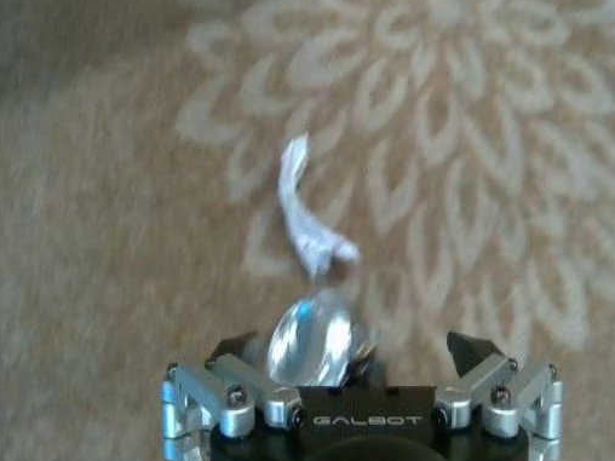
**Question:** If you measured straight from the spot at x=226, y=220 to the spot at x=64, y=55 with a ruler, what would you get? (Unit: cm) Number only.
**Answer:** 18.2

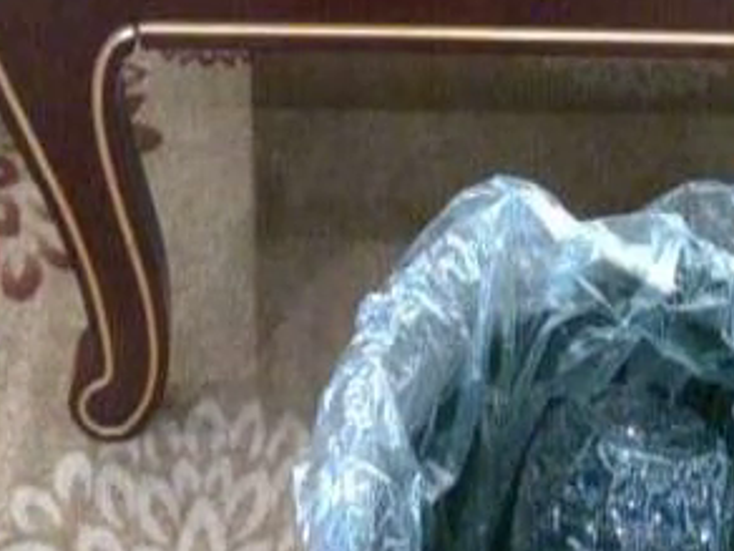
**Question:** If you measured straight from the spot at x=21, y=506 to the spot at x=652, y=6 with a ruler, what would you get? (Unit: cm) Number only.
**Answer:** 58.9

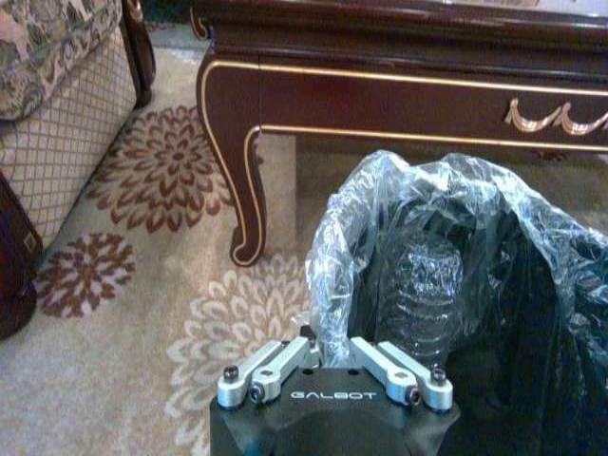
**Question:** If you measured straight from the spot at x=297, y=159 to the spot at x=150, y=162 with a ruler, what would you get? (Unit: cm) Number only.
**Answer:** 50.2

